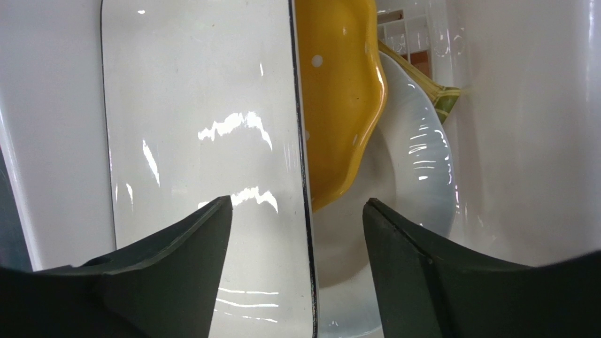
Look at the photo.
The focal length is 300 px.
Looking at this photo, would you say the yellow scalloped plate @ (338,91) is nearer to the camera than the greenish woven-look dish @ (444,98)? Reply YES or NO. YES
